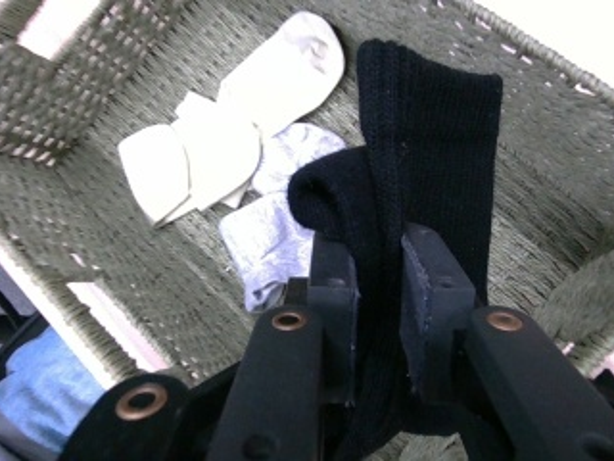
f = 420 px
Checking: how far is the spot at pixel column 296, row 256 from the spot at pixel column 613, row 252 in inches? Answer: Approx. 7.7 in
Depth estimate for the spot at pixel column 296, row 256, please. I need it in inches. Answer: Approx. 11.8 in
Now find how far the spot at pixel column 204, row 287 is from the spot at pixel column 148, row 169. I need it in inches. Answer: Approx. 4.1 in
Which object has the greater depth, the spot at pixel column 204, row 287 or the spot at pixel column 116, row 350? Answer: The spot at pixel column 204, row 287
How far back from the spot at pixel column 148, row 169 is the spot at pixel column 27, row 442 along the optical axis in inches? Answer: Approx. 2.2 in
